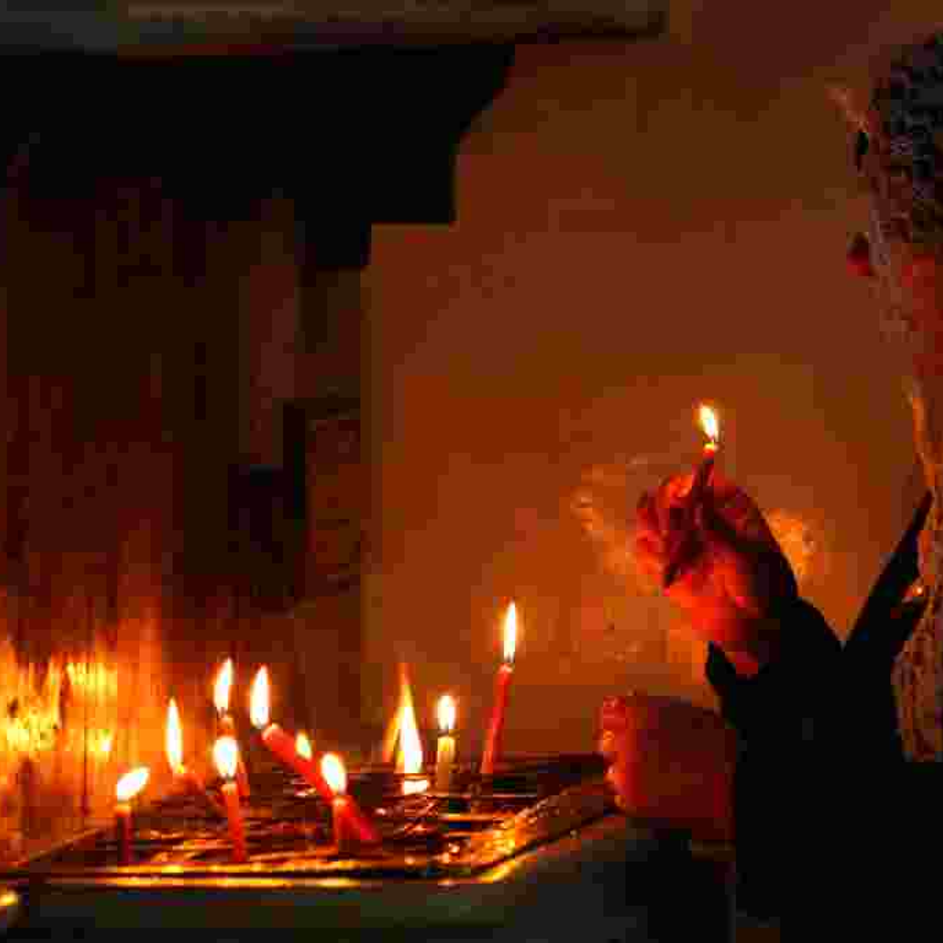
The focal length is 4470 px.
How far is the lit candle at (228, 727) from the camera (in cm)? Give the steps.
Opposite edges: (225, 658), (234, 780)
Physical size ~ 10.2 cm
Size in pixels = sqrt((234 - 225)**2 + (780 - 658)**2) = 122 px
Distance from the camera = focal length * physical size / size in pixels = 4470 * 10.2 / 122 = 373.7 cm
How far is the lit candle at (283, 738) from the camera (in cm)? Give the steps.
Opposite edges: (258, 667), (329, 799)
Physical size ~ 12.3 cm
Size in pixels = sqrt((329 - 258)**2 + (799 - 667)**2) = 150 px
Distance from the camera = focal length * physical size / size in pixels = 4470 * 12.3 / 150 = 366.5 cm
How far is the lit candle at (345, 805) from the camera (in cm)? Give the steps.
Opposite edges: (335, 753), (355, 846)
Physical size ~ 7.7 cm
Size in pixels = sqrt((355 - 335)**2 + (846 - 753)**2) = 95 px
Distance from the camera = focal length * physical size / size in pixels = 4470 * 7.7 / 95 = 362.3 cm
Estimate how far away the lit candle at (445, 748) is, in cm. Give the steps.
Opposite edges: (446, 693), (445, 790)
Physical size ~ 8.5 cm
Size in pixels = sqrt((446 - 445)**2 + (790 - 693)**2) = 97 px
Distance from the camera = focal length * physical size / size in pixels = 4470 * 8.5 / 97 = 391.7 cm
